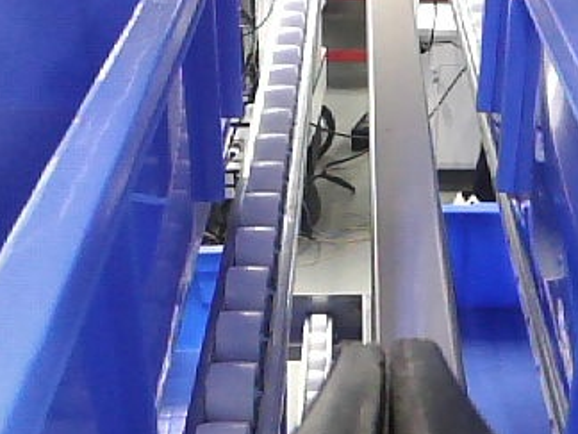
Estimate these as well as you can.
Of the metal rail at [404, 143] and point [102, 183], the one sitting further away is the metal rail at [404, 143].
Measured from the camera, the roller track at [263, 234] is 51 centimeters away.
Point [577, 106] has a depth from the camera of 28 centimeters.
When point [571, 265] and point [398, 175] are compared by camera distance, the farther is point [398, 175].
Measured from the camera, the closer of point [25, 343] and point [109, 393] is point [25, 343].
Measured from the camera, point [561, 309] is 41 centimeters away.
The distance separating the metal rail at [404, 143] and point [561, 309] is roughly 16 centimeters.
